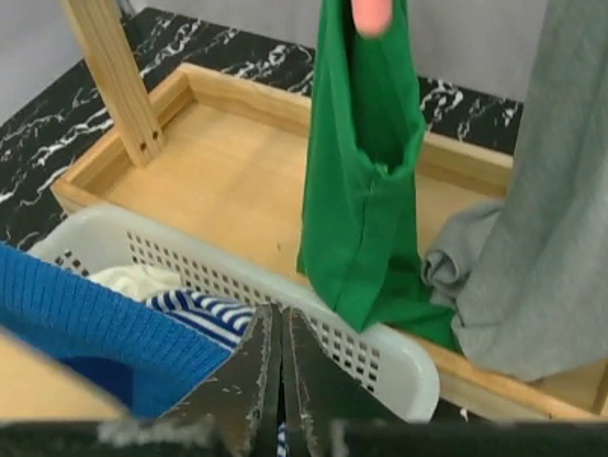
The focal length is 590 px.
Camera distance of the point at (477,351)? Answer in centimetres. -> Looks like 44.1 cm.
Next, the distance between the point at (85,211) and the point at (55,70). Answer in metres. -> roughly 0.433 m
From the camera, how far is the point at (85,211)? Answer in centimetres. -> 51.9 cm from the camera.
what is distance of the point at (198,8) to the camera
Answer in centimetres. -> About 88.7 cm.
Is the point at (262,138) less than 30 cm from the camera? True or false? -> False
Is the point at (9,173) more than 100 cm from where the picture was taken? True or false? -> False
